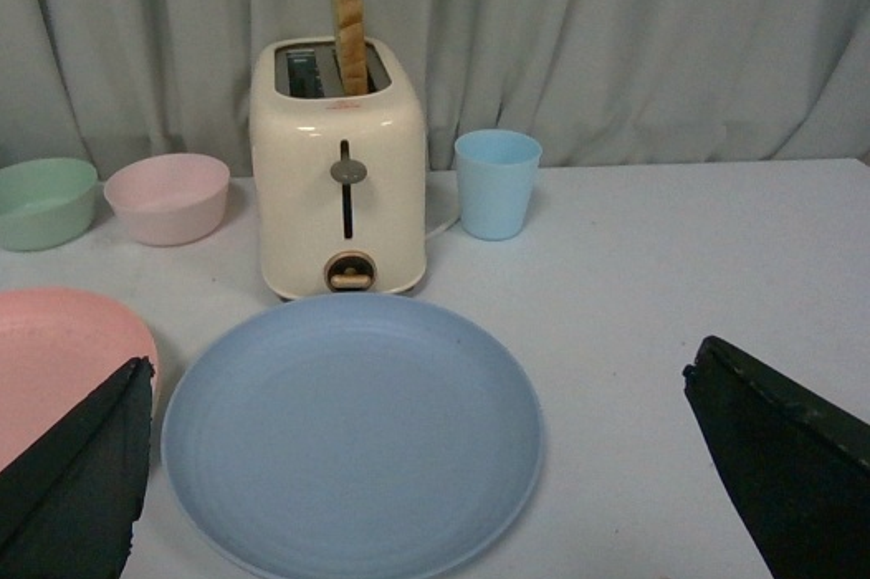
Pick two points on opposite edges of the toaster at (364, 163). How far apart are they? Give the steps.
True size ~ 12.4 cm
Endpoints: (254, 171), (426, 160)
Size in pixels = sqrt((426 - 254)**2 + (171 - 160)**2) = 172 px
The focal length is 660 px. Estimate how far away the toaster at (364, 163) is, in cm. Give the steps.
Distance from the camera = focal length * true size / size in pixels = 660 * 12.4 / 172 = 47.6 cm
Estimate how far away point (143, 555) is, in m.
0.345
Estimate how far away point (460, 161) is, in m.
0.574
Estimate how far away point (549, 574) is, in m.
0.328
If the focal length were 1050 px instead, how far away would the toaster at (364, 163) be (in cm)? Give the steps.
Distance from the camera = focal length * true size / size in pixels = 1050 * 12.4 / 172 = 75.7 cm
